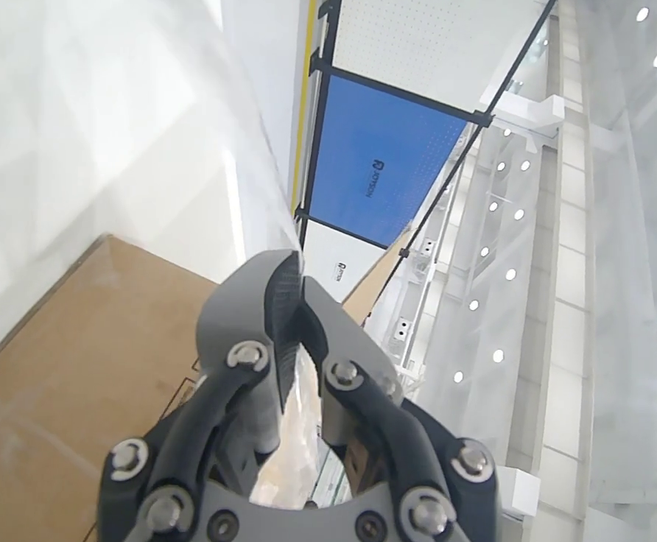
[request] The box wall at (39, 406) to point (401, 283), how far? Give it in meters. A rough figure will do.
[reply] 6.64 meters
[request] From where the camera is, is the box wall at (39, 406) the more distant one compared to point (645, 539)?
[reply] no
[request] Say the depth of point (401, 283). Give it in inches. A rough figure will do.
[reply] I'd estimate 261 inches.
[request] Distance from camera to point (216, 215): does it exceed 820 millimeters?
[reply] no
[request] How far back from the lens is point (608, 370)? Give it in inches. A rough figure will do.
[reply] 171 inches.
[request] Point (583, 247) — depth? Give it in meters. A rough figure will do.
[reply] Its depth is about 5.04 meters.
